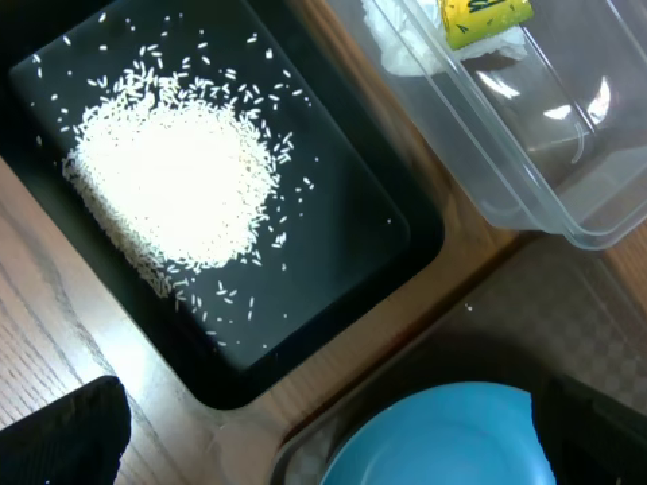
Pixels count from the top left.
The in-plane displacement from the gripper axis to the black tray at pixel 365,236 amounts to 2.7 centimetres right and 5.9 centimetres down.
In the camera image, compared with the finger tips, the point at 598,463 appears lower.
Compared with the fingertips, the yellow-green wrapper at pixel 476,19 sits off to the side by 9.5 centimetres right.
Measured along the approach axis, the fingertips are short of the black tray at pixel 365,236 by 20.9 centimetres.
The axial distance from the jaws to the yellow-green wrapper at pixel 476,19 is 24.3 centimetres.
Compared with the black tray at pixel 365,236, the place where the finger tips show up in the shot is lower.
